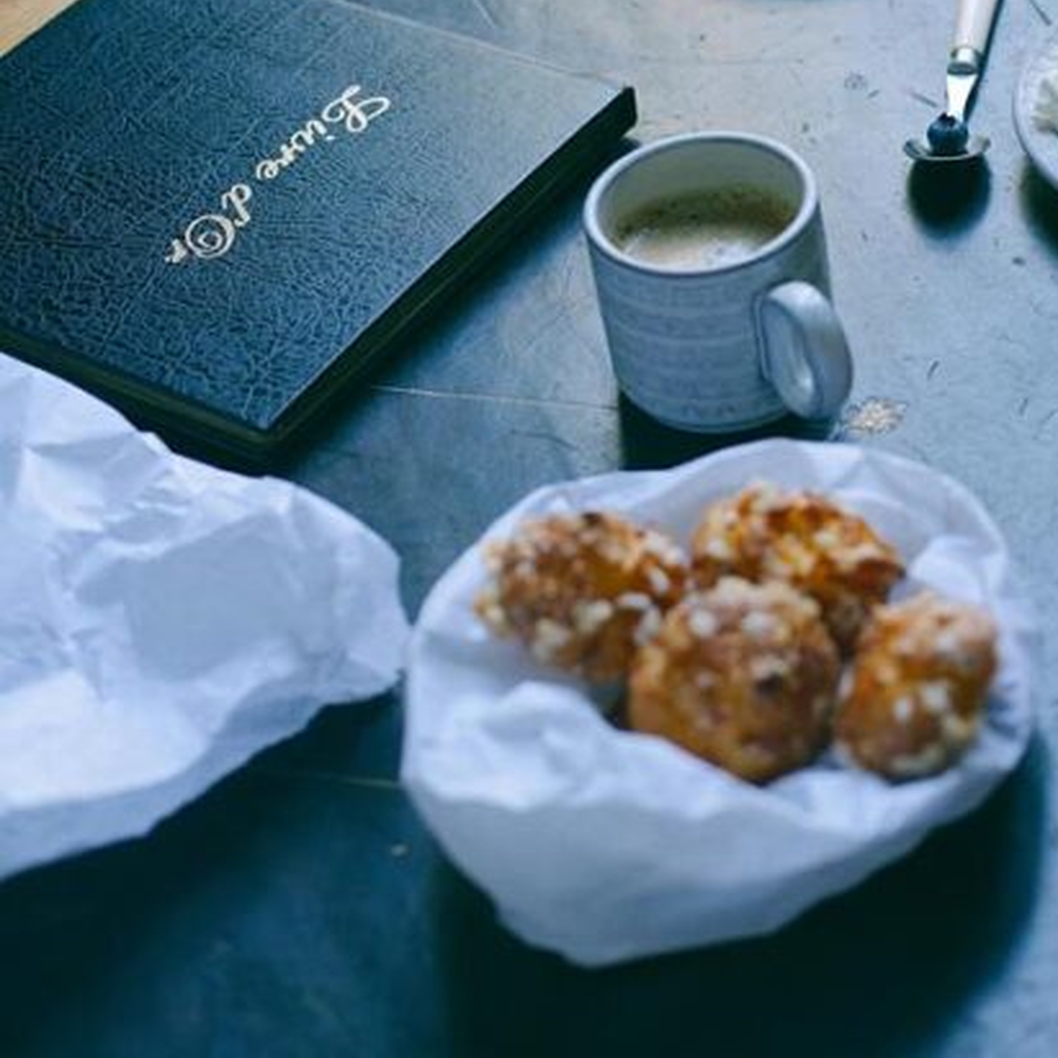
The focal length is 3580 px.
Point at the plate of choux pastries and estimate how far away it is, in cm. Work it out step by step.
Location: (714, 693)
Edge pixels: (415, 796), (1012, 590)
Span in pixels = sqrt((1012 - 415)^2 + (796 - 590)^2) = 632 px
True span: about 20.7 cm
Distance = focal length * true span / span in pixels = 3580 * 20.7 / 632 = 117.3 cm
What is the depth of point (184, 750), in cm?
122.1
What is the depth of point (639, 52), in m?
1.59
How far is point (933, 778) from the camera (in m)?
1.17
